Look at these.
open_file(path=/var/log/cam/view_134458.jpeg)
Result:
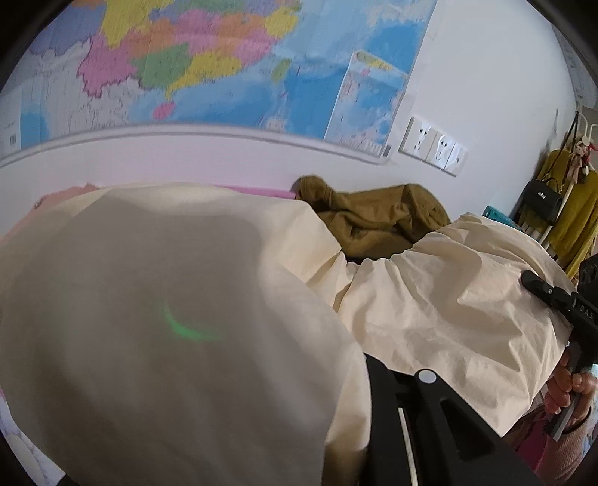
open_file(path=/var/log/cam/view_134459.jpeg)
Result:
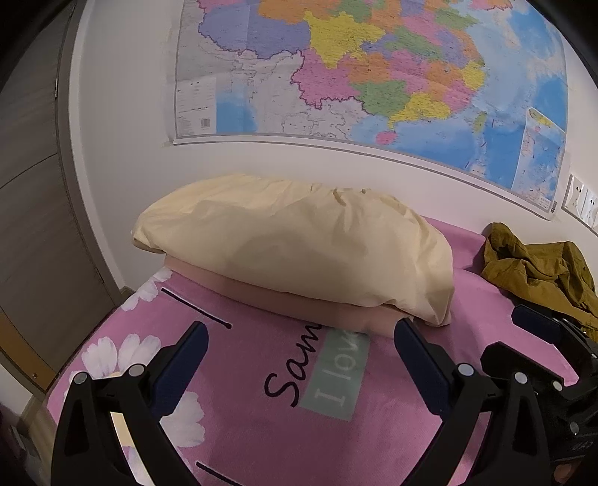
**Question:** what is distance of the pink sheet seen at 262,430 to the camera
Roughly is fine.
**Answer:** 0.14 m

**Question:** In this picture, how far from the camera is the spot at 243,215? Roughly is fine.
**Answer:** 0.27 m

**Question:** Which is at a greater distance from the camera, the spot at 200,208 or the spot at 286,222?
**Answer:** The spot at 200,208

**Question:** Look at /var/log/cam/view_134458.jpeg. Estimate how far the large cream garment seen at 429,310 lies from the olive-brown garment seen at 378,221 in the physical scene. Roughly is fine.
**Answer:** 0.25 m

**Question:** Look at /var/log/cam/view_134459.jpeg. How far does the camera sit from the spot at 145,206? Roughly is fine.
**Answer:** 0.60 m

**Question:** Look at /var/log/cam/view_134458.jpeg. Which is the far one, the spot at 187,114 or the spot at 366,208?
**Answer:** The spot at 366,208

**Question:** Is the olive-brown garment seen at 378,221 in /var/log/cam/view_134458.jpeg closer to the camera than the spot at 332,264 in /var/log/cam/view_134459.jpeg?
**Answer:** No

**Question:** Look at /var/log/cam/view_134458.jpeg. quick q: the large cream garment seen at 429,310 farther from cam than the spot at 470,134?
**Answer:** No

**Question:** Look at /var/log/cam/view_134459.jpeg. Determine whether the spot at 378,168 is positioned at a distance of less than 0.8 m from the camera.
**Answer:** Yes

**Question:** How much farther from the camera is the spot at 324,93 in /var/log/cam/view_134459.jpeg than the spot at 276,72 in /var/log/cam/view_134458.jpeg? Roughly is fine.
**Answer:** 0.06 m

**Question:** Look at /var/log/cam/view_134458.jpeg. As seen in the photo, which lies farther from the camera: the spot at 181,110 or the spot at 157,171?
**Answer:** The spot at 157,171

